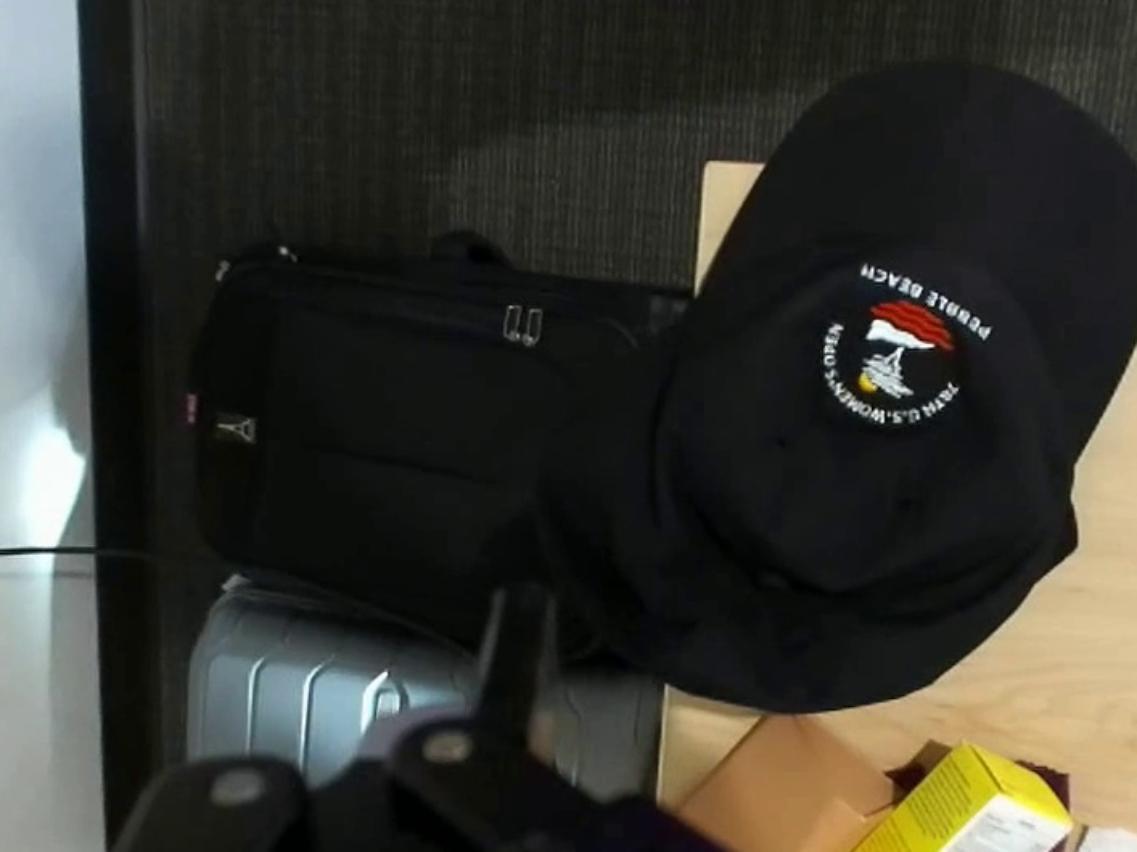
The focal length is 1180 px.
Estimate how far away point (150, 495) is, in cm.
140.6
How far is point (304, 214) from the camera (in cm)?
133.0
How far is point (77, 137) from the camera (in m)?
1.249
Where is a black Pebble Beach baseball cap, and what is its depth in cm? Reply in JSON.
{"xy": [806, 515], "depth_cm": 43.6}
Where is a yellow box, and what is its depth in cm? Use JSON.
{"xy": [978, 825], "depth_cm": 47.0}
